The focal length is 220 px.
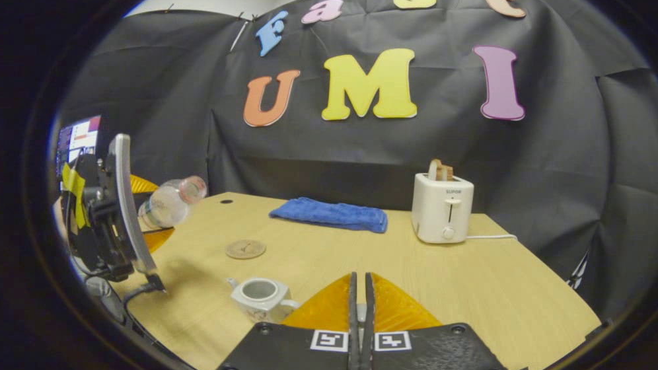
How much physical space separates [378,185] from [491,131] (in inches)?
17.05

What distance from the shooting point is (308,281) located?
1.065 feet

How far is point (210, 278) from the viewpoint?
302mm

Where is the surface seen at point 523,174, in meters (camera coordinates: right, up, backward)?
(0.601, 0.038, -0.444)

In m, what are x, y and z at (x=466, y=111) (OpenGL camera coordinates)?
(0.407, 0.257, -0.501)

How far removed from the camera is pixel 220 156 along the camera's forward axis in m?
1.038

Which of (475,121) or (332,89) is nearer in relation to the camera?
(475,121)

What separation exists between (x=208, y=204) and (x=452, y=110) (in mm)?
979

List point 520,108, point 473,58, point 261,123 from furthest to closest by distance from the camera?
point 261,123 → point 473,58 → point 520,108

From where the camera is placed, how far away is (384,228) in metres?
0.537

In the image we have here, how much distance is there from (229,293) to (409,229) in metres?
0.477

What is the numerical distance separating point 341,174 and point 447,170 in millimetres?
381

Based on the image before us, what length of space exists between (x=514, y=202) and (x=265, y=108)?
1090mm

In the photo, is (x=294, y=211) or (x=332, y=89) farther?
(x=332, y=89)

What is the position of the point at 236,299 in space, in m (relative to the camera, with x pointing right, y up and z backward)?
(-0.113, -0.146, -0.191)

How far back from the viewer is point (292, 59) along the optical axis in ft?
2.723

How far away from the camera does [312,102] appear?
0.783m

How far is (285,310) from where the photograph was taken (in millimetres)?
205

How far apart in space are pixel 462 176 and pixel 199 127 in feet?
4.201

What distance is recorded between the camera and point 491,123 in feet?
1.528

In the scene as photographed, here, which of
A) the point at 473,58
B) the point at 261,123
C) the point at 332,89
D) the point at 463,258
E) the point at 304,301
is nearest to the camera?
the point at 304,301

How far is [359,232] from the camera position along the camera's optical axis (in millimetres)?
541

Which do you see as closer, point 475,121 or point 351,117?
point 475,121
